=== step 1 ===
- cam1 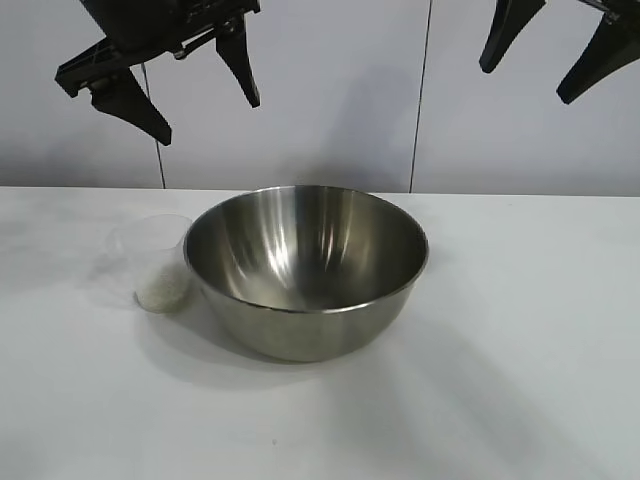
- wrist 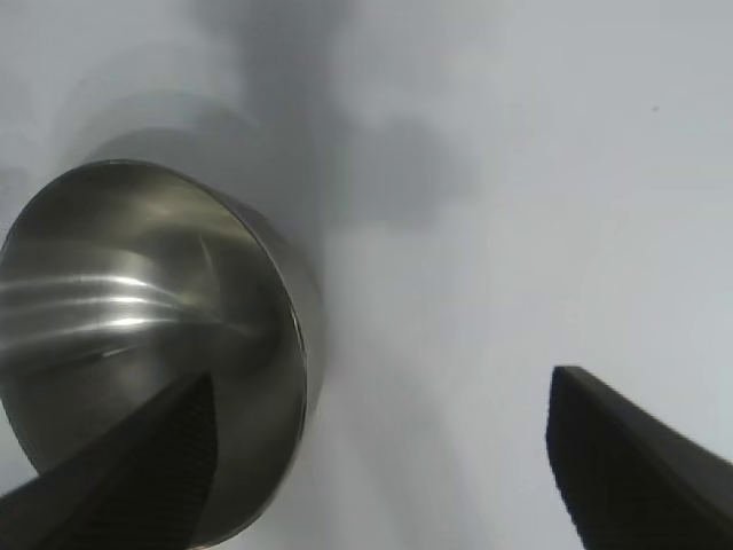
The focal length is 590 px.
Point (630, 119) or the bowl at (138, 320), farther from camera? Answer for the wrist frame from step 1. the bowl at (138, 320)
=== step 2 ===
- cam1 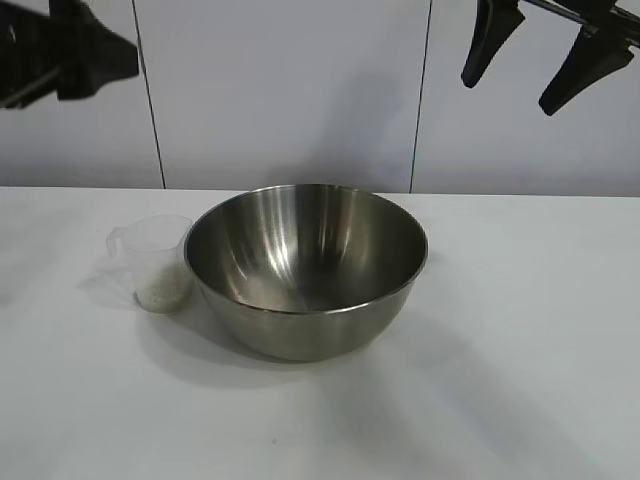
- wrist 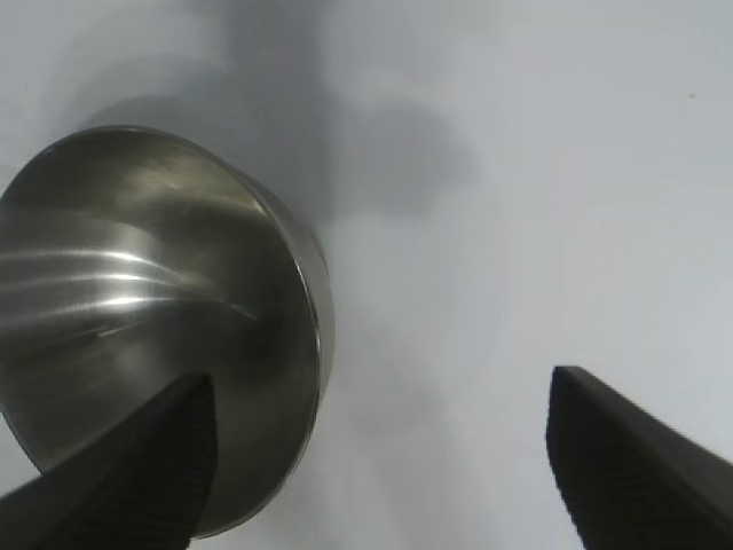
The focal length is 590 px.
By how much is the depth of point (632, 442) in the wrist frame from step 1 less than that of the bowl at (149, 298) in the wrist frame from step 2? 0.279 m
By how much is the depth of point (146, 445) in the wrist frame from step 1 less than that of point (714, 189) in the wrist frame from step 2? 0.194 m
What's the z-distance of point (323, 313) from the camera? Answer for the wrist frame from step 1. 0.357 m
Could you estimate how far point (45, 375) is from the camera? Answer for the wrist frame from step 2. 0.325 m
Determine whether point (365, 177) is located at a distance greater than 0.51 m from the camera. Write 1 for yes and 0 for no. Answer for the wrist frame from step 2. 0
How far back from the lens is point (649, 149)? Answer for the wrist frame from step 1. 0.300 m
